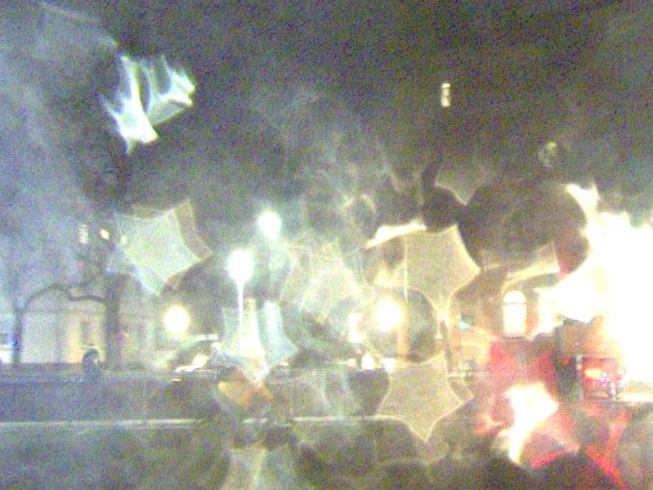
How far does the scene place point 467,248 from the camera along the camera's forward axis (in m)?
51.8

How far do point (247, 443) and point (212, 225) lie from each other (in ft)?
103

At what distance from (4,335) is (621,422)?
53740 millimetres

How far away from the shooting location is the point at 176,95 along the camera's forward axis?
26.1 feet

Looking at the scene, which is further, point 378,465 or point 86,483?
point 378,465

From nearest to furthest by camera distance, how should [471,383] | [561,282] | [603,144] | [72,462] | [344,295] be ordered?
[72,462]
[471,383]
[561,282]
[603,144]
[344,295]

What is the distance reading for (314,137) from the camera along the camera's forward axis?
9.46 metres

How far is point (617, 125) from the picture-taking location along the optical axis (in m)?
46.5

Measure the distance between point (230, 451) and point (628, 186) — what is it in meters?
40.1

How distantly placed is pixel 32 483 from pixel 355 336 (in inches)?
1882

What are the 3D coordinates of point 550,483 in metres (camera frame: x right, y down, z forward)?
(1.68, 1.72, 7.27)

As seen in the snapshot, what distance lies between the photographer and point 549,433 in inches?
347

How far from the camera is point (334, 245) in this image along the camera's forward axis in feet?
130

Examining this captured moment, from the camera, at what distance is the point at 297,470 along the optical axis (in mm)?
7206

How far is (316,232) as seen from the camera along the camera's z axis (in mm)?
36642

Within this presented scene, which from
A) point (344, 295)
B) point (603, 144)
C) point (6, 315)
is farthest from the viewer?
point (6, 315)

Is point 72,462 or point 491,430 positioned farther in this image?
point 491,430

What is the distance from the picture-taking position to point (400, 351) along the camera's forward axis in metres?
8.58

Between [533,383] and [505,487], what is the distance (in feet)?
45.3

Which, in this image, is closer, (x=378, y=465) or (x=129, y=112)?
(x=378, y=465)

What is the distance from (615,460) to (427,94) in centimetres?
344

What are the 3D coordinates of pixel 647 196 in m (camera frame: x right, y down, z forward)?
(14.46, -2.10, 44.48)

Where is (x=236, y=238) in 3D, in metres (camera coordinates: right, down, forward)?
(-3.55, -0.21, 39.17)
